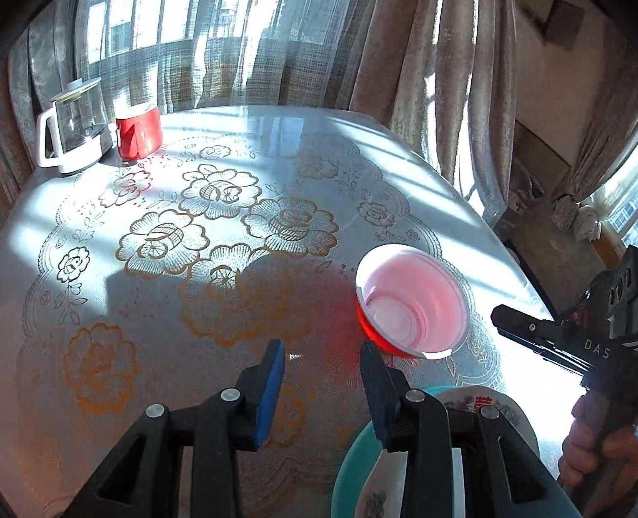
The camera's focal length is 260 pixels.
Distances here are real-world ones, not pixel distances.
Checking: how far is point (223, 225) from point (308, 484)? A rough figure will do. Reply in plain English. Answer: It comes to 273 mm.
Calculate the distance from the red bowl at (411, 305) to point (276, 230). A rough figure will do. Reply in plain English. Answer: I'd say 172 mm.
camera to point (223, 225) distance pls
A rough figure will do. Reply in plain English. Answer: Its depth is about 283 mm.
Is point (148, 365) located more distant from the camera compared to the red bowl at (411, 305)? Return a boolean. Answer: false
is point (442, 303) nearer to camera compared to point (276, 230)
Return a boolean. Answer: true
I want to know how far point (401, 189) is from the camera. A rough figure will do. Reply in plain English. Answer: Looks like 426 mm.
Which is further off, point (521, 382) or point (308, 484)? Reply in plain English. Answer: The farther one is point (521, 382).
